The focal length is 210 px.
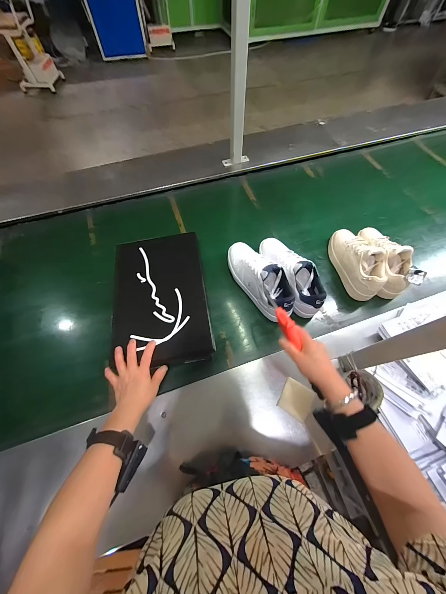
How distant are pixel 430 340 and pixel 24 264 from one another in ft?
3.78

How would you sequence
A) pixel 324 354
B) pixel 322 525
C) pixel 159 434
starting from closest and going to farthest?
pixel 322 525 < pixel 324 354 < pixel 159 434

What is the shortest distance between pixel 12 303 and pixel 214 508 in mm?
936

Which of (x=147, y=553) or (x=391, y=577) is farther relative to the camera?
(x=147, y=553)

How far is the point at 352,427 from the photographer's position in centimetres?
32.6

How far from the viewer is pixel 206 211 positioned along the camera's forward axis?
107.2 centimetres

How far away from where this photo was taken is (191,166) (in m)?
1.01

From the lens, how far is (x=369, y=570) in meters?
0.17

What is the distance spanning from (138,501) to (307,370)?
16.35 inches

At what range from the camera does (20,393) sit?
0.58 m

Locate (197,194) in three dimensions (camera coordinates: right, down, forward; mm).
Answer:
(-121, -491, 1029)

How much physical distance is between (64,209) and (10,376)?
0.59m

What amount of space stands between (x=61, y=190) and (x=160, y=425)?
999 millimetres

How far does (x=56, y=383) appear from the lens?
63.1 cm

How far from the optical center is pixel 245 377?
541mm

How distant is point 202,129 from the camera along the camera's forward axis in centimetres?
192.1

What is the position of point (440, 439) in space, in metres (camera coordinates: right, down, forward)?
(0.466, 0.305, 0.460)

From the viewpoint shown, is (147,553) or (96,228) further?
(96,228)

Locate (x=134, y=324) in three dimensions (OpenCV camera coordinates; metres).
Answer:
(-0.207, 0.064, 0.502)

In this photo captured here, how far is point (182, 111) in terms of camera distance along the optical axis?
78.37 inches

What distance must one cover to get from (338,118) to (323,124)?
3.33 inches

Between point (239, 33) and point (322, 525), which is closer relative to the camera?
point (322, 525)

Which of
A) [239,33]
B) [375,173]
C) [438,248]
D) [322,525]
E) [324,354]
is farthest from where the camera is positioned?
[375,173]
